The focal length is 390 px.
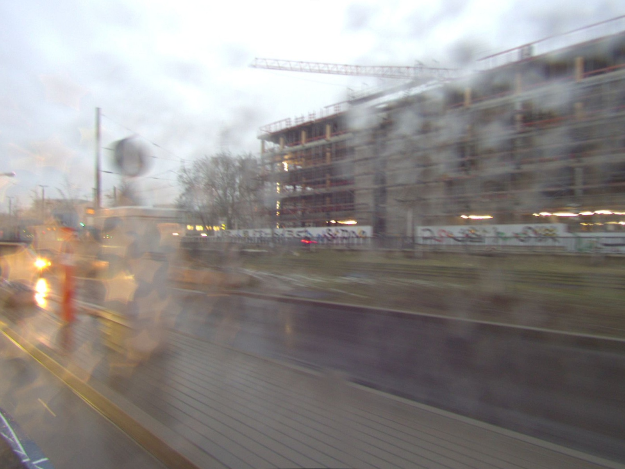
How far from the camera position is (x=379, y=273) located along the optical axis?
1771 cm

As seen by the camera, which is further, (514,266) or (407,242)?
(407,242)

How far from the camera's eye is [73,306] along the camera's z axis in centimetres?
1043

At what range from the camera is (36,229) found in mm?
36013

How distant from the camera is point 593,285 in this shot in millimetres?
12253

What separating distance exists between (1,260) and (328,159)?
52062mm

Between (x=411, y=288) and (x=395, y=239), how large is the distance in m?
39.9

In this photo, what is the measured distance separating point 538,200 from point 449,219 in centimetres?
903

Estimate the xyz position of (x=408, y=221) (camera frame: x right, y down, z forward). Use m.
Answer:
(11.44, -1.56, 45.98)

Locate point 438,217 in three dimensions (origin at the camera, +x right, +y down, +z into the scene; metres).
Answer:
(14.72, -1.87, 45.02)

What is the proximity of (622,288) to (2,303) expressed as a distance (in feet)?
53.4

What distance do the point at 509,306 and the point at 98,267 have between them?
20.2 m

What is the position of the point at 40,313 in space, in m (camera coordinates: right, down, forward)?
(-5.47, 1.54, 7.93)

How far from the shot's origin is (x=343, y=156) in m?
65.4

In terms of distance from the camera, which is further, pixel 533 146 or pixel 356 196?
pixel 356 196

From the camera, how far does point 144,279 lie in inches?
672

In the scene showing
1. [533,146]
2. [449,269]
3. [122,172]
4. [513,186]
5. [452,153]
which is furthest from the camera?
[452,153]

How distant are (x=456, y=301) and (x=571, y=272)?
1273cm

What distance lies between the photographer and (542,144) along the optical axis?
42188mm

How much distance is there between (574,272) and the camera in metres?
17.7

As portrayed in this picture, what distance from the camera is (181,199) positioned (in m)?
73.1

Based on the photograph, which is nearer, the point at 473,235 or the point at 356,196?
the point at 473,235

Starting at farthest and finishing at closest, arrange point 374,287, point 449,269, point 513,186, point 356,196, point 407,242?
point 356,196
point 407,242
point 513,186
point 449,269
point 374,287
